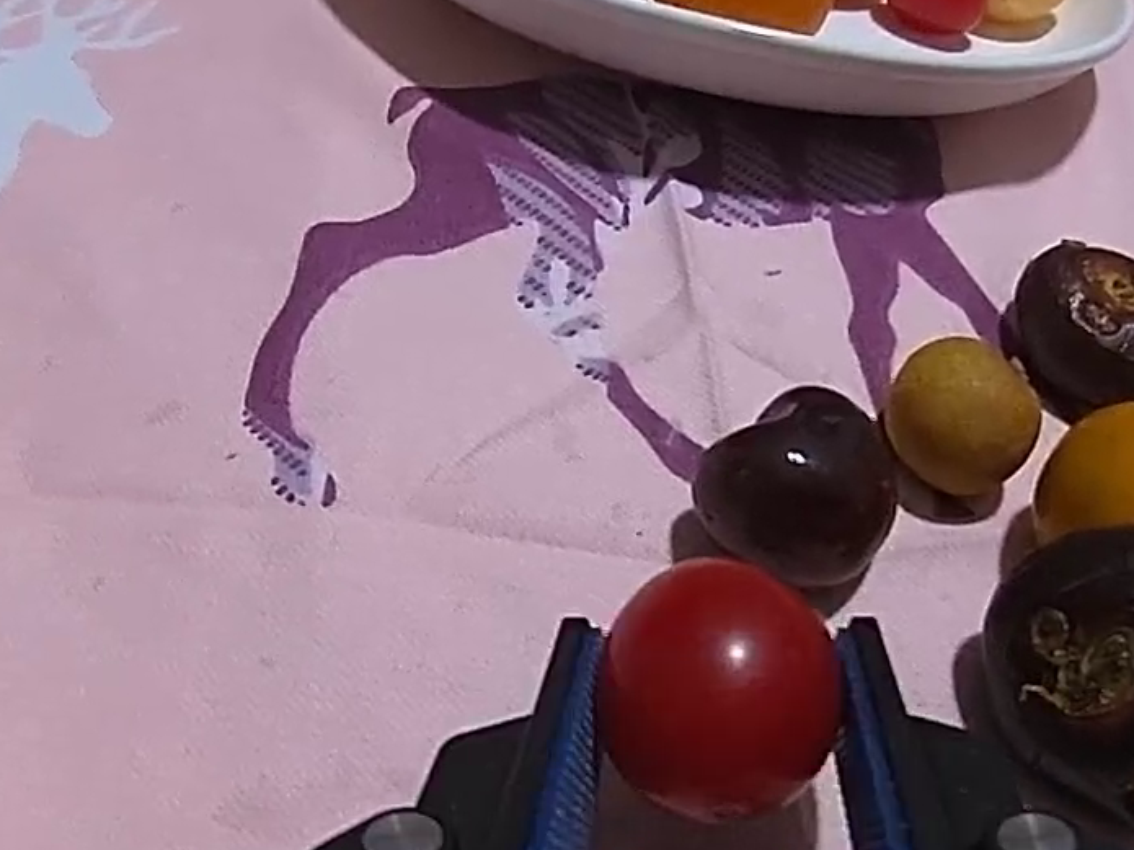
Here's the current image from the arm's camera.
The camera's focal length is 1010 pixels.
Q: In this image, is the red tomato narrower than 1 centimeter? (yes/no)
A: no
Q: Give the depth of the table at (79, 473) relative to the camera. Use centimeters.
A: 14.1 centimeters
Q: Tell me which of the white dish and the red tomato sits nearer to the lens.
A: the red tomato
